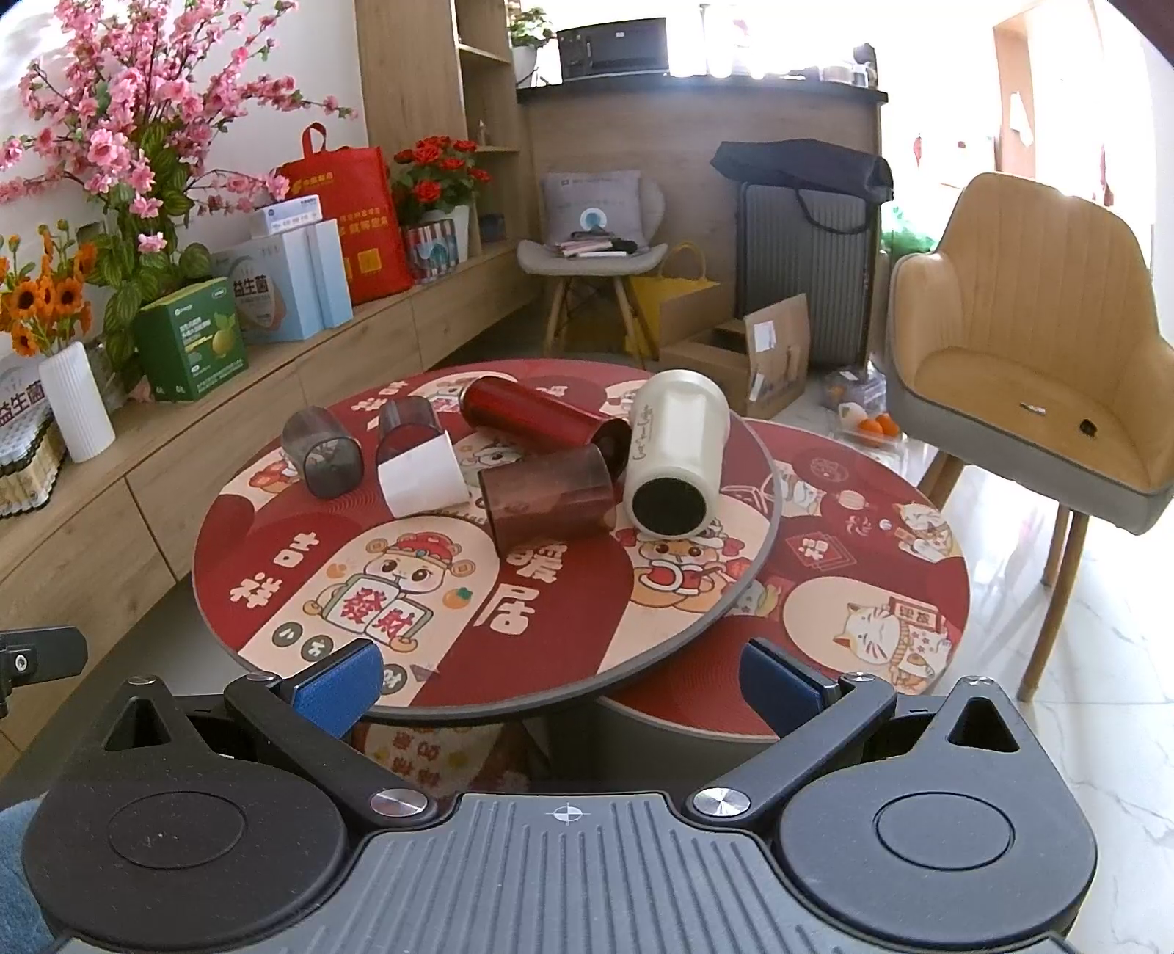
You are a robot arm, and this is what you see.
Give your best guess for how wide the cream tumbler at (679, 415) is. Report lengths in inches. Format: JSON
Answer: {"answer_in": 2.7}
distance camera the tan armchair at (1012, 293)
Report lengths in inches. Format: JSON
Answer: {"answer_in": 27.1}
